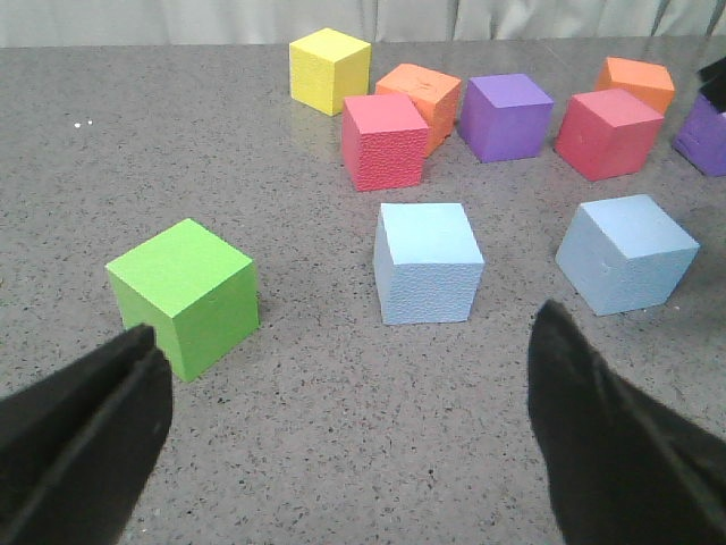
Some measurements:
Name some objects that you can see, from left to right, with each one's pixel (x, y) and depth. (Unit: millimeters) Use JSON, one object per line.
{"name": "green cube", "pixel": [199, 294], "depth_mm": 310}
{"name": "yellow cube", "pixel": [327, 66], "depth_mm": 550}
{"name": "red cube", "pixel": [385, 137], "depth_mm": 460}
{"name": "light blue cube", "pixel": [429, 263], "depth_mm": 347}
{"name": "orange cube", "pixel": [435, 95], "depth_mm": 509}
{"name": "purple cube", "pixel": [503, 117], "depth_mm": 508}
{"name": "red cube", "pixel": [608, 133], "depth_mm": 495}
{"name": "light blue cube", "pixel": [621, 254], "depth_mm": 368}
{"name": "orange cube", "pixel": [652, 84], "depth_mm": 558}
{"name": "purple cube", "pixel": [701, 139], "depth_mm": 549}

